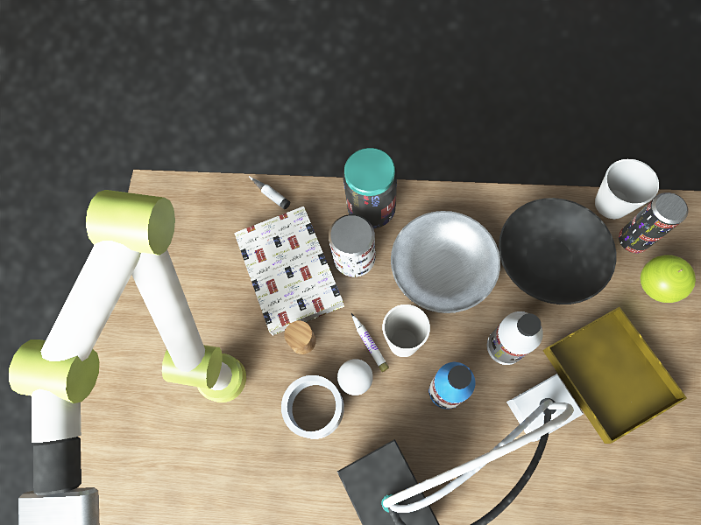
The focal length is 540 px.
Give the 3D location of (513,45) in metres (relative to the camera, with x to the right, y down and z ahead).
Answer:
(0.611, -0.819, 2.038)

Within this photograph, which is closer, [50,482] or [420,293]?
[50,482]

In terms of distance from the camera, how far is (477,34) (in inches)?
81.26

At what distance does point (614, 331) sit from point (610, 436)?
0.168m

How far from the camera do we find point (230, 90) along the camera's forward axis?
2045mm

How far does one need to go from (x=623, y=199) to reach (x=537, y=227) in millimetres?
168

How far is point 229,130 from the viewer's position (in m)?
1.985

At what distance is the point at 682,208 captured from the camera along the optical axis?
820 millimetres

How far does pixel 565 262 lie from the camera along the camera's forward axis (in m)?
0.937

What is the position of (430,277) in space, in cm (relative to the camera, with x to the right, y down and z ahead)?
(13.9, 2.7, 94.2)

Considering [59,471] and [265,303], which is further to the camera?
[265,303]

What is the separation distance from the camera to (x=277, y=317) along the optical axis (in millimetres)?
908

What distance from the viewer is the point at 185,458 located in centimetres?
86.9

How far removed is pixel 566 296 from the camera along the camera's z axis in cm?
90.0

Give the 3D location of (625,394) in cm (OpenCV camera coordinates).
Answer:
(43.5, 20.9, 85.9)

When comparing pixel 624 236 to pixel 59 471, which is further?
pixel 624 236

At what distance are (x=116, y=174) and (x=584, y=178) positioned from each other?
5.377 ft

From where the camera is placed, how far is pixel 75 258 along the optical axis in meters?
1.848

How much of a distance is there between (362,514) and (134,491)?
39.9 centimetres

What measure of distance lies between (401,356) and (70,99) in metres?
1.829

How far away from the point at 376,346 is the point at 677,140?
1.552 m
